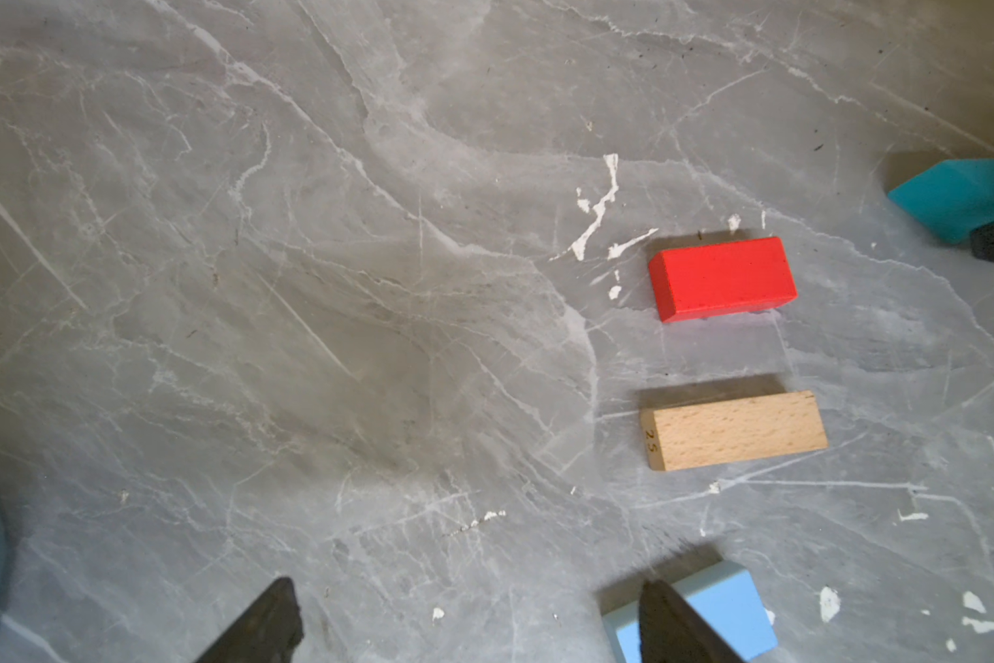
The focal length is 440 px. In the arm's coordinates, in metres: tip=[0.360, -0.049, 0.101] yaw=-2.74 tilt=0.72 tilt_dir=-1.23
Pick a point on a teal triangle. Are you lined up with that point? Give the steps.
Teal triangle: at (960, 190)
Spot straight below the gripper: (449, 545)
Gap right in the picture ≈ 0.244 m
Gap up in the picture ≈ 0.150 m
Picture right, in the arm's axes = (cos(yaw), sin(yaw)) = (cos(-2.74), sin(-2.74)) = (-0.920, -0.391)
Picture up, in the arm's axes = (-sin(yaw), cos(yaw)) = (0.391, -0.920)
Move = gap right × picture right + gap up × picture up = 0.244 × (-0.920, -0.391) + 0.150 × (0.391, -0.920) = (-0.166, -0.233) m
Goal = tip + move = (0.360, -0.049) + (-0.166, -0.233) = (0.194, -0.282) m
Distance to move = √((-0.166)² + (-0.233)²) = 0.286 m
Lined up (within 0.02 m)? 0.286 ≥ 0.02, so no
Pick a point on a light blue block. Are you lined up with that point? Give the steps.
Light blue block: at (728, 611)
Spot straight below the gripper: (449, 545)
Gap right in the picture ≈ 0.108 m
Gap up in the picture ≈ -0.022 m
Picture right, in the arm's axes = (cos(yaw), sin(yaw)) = (cos(-2.74), sin(-2.74)) = (-0.920, -0.391)
Picture up, in the arm's axes = (-sin(yaw), cos(yaw)) = (0.391, -0.920)
Move = gap right × picture right + gap up × picture up = 0.108 × (-0.920, -0.391) + (-0.022) × (0.391, -0.920) = (-0.108, -0.022) m
Goal = tip + move = (0.360, -0.049) + (-0.108, -0.022) = (0.252, -0.071) m
Distance to move = √((-0.108)² + (-0.022)²) = 0.110 m
Lined up (within 0.02 m)? 0.110 ≥ 0.02, so no
